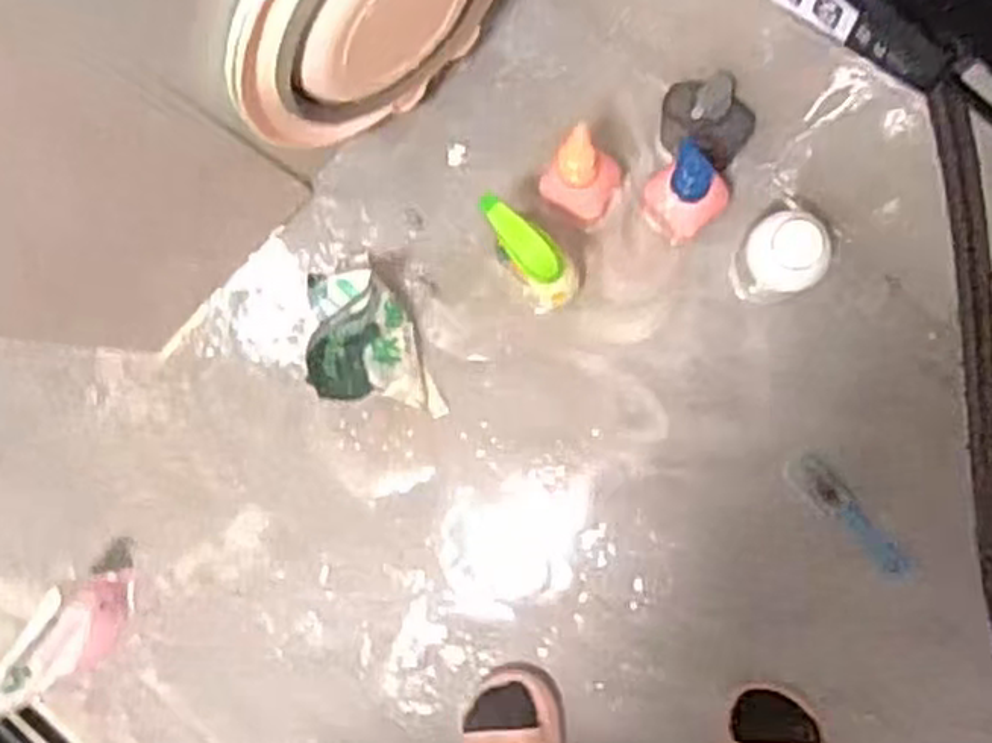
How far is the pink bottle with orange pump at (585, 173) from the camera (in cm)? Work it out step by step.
Edge pixels: (588, 124), (541, 197)
Real size parallel to the image plane ≈ 8.4 cm
Apparent size = √((588 − 541)² + (197 − 124)²) = 87 px
Focal length ≈ 1060 px
Distance from the camera = focal length × real size ÷ apparent size = 1060 × 8.4 ÷ 87 = 102.3 cm
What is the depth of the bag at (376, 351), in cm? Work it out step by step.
Edge pixels: (361, 267), (361, 399)
Real size parallel to the image plane ≈ 13.3 cm
Apparent size = 399 − 267 = 132 px
Distance from the camera = focal length × real size ÷ apparent size = 1060 × 13.3 ÷ 132 = 106.8 cm
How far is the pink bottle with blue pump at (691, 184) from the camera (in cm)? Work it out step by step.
Edge pixels: (650, 225), (712, 163)
Real size parallel to the image plane ≈ 8.5 cm
Apparent size = √((712 − 650)² + (225 − 163)²) = 88 px
Distance from the camera = focal length × real size ÷ apparent size = 1060 × 8.5 ÷ 88 = 102.4 cm
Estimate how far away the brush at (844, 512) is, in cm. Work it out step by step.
Edge pixels: (797, 460), (909, 571)
Real size parallel to the image plane ≈ 15.9 cm
Apparent size = √((909 − 797)² + (571 − 460)²) = 158 px
Distance from the camera = focal length × real size ÷ apparent size = 1060 × 15.9 ÷ 158 = 106.7 cm
